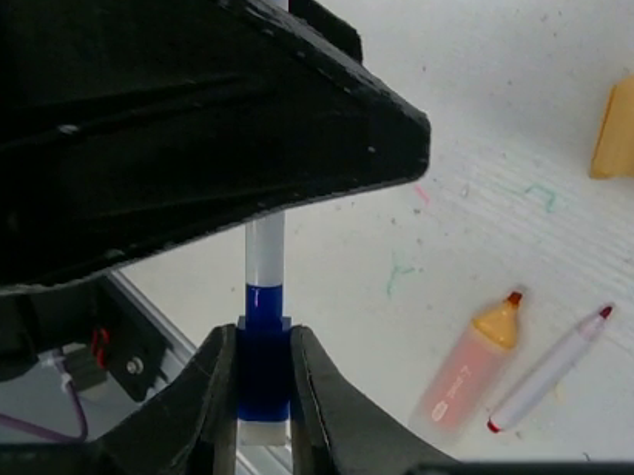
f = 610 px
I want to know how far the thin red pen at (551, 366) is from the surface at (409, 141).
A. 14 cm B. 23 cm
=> B
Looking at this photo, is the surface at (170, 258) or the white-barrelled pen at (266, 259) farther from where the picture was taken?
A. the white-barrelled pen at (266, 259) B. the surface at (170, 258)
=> B
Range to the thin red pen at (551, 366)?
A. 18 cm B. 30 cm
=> B
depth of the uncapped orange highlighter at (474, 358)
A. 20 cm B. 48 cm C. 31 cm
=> C
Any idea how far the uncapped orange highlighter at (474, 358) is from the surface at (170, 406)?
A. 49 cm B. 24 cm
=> B
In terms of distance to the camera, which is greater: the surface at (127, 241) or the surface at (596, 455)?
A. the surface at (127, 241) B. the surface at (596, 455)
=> B
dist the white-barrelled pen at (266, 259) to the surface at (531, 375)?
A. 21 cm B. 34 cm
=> A
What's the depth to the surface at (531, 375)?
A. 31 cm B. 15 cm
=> A
